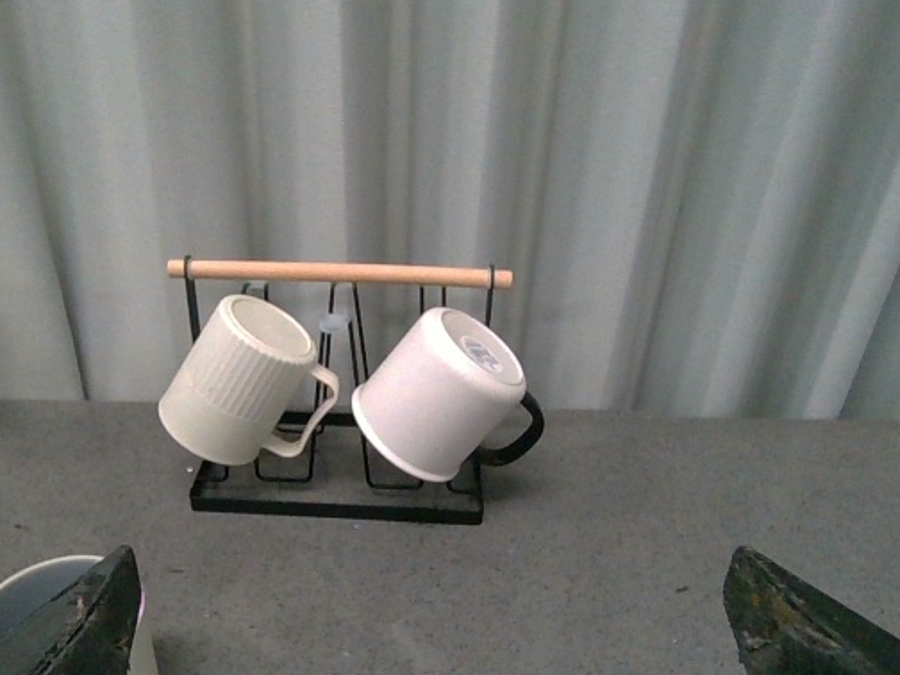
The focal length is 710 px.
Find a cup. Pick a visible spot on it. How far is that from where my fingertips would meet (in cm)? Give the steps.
Where the fingertips would meet: pixel (415, 564), depth ≈ 10.0 cm
Cup: pixel (241, 374), depth ≈ 46.6 cm
Forward = object depth − fingertip depth = 46.6 − 10.0 = 36.6 cm
Right of the fingertips ≈ -8.5 cm
Down from the fingertips ≈ -4.3 cm
Distance = √(forward² + right² + down²) = √(36.6² + (-8.5)² + (-4.3)²) = 37.8 cm
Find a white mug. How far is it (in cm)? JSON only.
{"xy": [452, 379], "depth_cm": 44.7}
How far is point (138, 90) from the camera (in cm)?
54.7
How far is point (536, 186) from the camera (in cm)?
62.8
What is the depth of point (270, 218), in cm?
63.2
